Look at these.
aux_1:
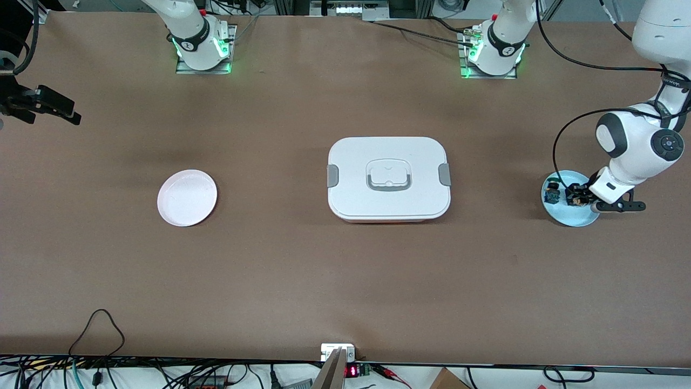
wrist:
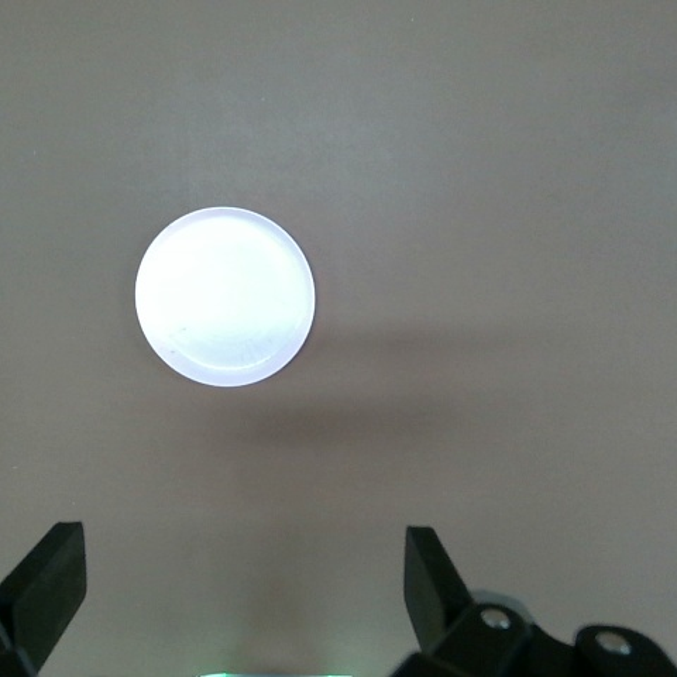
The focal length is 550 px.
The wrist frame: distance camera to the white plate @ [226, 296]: 56.9 centimetres.
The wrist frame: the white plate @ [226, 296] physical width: 18.7 centimetres.
